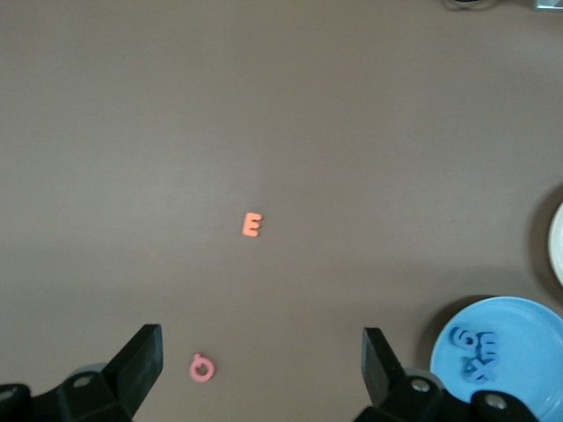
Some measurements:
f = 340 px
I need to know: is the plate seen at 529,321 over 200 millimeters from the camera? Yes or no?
yes
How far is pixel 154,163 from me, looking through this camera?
489 millimeters
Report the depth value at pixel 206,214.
483 millimeters
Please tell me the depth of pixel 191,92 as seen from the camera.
491 millimeters
